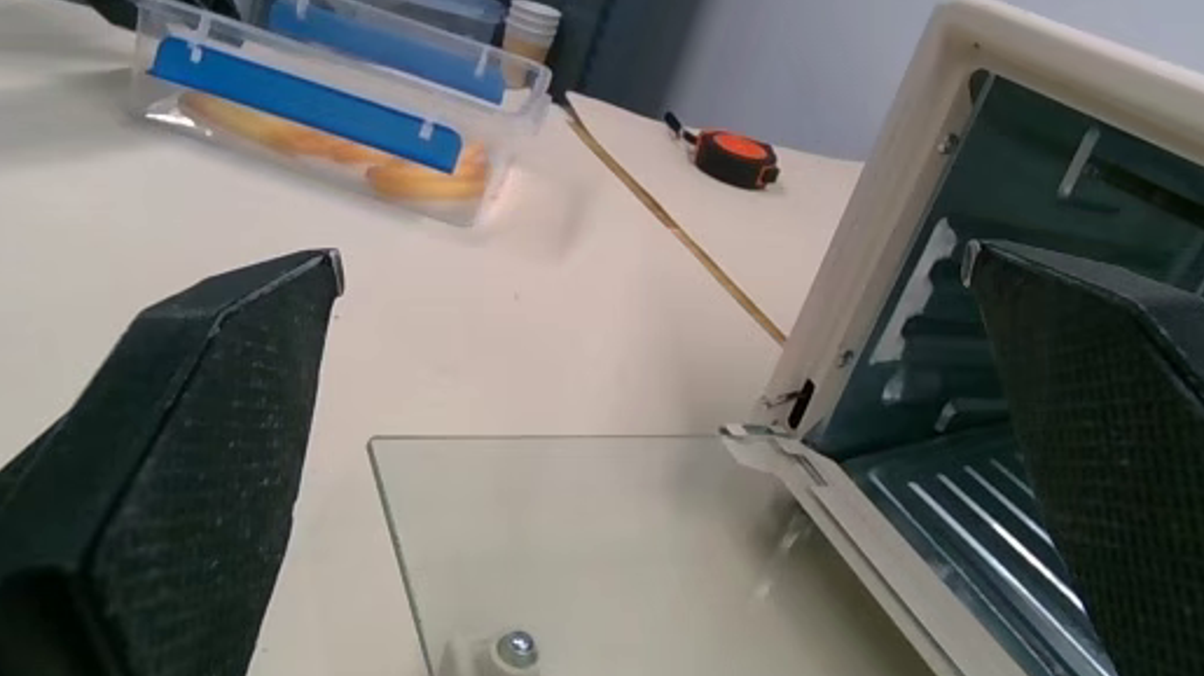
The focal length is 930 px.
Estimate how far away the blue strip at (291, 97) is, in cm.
42.9
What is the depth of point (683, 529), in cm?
30.0
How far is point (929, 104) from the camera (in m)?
0.277
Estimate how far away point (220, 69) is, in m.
0.430
